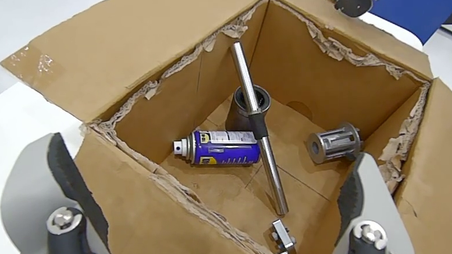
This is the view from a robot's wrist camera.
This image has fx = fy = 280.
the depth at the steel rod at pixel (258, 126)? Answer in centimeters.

35.2 cm

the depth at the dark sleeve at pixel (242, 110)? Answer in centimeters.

36.2 cm

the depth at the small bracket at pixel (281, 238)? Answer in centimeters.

32.4 cm

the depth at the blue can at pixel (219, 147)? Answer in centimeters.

35.1 cm

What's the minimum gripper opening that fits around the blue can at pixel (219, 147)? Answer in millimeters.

45 mm

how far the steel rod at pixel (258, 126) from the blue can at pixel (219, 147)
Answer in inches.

2.2 in

